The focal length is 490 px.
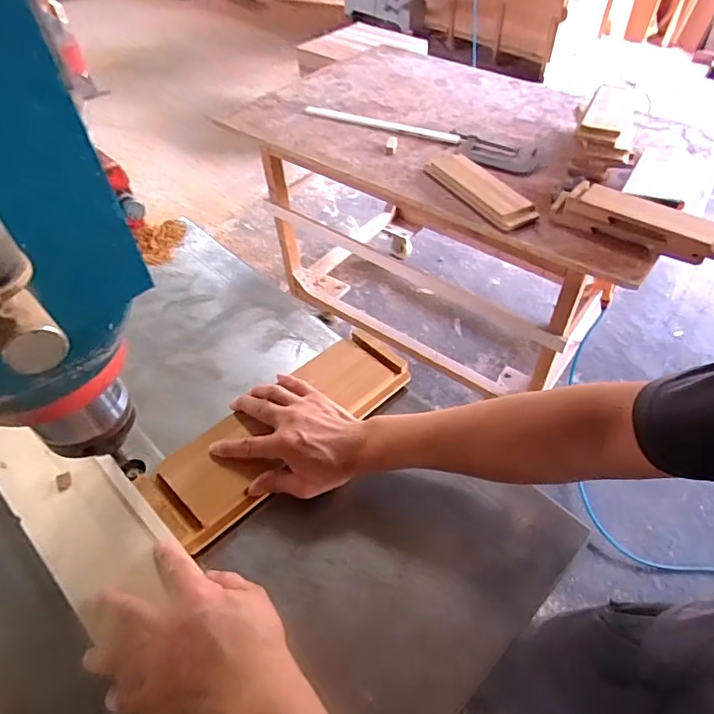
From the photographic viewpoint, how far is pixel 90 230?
0.31 meters

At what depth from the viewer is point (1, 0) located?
0.755 ft

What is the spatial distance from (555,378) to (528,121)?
0.82 m

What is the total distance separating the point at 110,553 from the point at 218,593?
0.433 ft

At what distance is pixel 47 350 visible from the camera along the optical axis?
0.899 ft

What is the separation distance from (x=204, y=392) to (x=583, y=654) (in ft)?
1.82

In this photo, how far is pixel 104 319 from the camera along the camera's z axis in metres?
0.34

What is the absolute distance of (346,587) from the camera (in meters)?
0.46

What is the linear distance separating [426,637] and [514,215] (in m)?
0.89

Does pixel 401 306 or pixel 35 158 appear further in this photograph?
pixel 401 306

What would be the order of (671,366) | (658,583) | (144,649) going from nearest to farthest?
1. (144,649)
2. (658,583)
3. (671,366)

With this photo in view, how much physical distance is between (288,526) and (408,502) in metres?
0.13

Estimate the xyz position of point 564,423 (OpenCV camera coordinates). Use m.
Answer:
(0.177, 0.057, 0.403)

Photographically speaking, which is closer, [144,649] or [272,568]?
[144,649]

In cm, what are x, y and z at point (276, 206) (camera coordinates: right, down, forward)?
(-25.2, -48.1, 164.4)

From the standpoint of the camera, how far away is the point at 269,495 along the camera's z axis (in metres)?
0.50

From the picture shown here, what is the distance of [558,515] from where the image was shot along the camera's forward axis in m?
0.49

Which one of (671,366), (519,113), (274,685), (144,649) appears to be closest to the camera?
(274,685)

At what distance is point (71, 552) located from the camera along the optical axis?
0.47 metres

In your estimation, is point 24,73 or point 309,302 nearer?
point 24,73

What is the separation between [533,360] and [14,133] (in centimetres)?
183.6

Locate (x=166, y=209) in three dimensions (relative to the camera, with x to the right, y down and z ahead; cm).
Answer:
(-97.9, -75.7, 270.5)

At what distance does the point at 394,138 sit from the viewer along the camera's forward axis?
1.36 m
